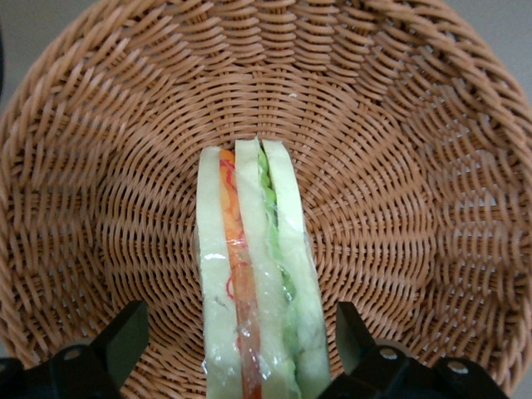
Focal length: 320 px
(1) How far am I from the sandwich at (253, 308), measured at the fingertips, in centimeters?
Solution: 4.0 centimeters
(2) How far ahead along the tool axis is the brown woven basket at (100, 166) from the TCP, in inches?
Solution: 2.0 inches
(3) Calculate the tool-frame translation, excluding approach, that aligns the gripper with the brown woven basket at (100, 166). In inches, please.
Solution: 3.7 inches left; 2.7 inches up
